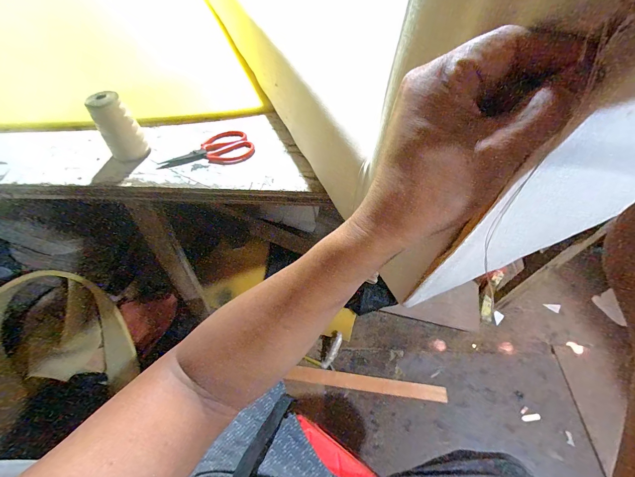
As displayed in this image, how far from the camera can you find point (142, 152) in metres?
0.601

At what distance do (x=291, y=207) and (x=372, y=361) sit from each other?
29.49 inches

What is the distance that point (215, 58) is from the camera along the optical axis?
1301 millimetres

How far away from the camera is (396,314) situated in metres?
1.146

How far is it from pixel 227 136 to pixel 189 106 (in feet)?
2.525

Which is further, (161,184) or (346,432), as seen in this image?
(346,432)

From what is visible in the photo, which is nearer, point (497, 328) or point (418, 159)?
point (418, 159)

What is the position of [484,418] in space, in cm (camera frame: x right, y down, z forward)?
(55.7, 60.1, 98.7)

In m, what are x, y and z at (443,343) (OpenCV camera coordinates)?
(0.474, 0.393, 1.111)

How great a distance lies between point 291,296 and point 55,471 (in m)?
0.188

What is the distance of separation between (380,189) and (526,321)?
1.209 meters

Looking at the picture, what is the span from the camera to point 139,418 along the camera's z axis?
23.2 cm

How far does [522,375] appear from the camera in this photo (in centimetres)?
103.0

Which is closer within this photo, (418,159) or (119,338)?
(418,159)

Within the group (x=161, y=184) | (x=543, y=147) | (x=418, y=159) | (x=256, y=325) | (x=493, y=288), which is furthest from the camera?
(x=493, y=288)

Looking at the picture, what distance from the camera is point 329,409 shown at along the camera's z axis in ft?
3.219

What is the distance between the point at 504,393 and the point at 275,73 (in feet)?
3.969

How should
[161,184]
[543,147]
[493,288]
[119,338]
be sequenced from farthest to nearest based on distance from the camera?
[493,288] → [119,338] → [161,184] → [543,147]

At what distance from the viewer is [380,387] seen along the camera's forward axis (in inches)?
40.07

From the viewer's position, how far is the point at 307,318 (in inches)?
9.17

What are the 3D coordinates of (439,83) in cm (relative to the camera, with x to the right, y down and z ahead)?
(6.1, -7.7, 14.7)

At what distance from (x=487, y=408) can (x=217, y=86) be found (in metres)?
1.670

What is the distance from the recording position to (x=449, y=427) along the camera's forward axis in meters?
0.972
